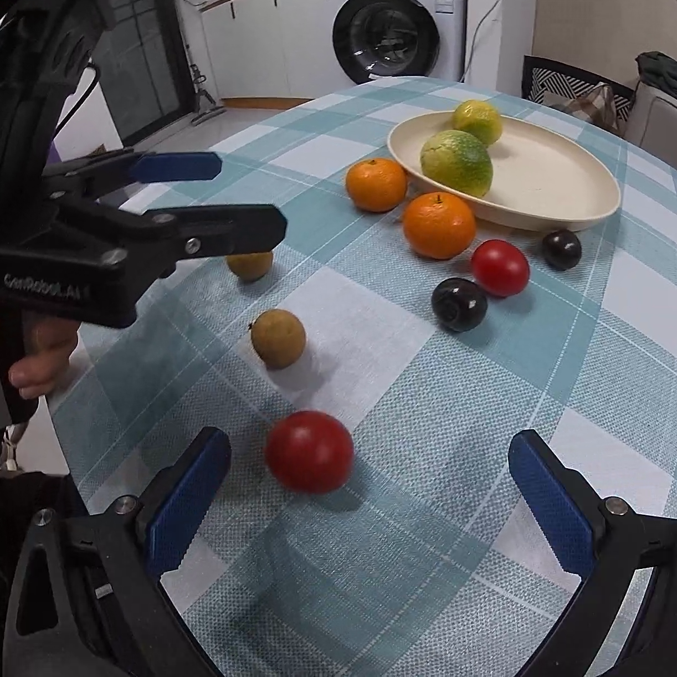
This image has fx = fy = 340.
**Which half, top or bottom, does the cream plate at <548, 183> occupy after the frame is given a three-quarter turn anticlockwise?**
Bottom

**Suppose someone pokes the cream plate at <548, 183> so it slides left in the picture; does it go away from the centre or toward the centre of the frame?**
Toward the centre

